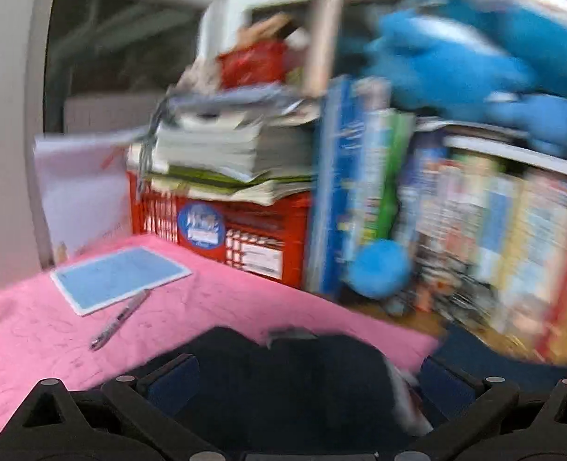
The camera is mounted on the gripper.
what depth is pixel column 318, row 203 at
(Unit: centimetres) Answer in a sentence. Pixel column 318, row 203 is at a depth of 45.5 cm.
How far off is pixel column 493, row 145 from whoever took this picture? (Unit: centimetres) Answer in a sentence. The camera is separated from pixel column 493, row 145 by 35.2 cm.
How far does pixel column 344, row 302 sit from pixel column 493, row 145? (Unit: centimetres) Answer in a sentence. Going straight from pixel column 493, row 145 to pixel column 344, row 302 covers 27.7 cm.
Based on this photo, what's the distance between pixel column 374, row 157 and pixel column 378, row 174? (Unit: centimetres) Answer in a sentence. The segment joining pixel column 374, row 157 and pixel column 378, row 174 has a length of 2.2 cm.
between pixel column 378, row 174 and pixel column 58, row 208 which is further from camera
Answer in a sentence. Comparing pixel column 378, row 174 with pixel column 58, row 208, the object at greater depth is pixel column 58, row 208.
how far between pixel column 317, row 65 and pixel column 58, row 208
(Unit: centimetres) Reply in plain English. Straight-line distance, pixel column 317, row 65 to pixel column 58, row 208: 46.1 cm.
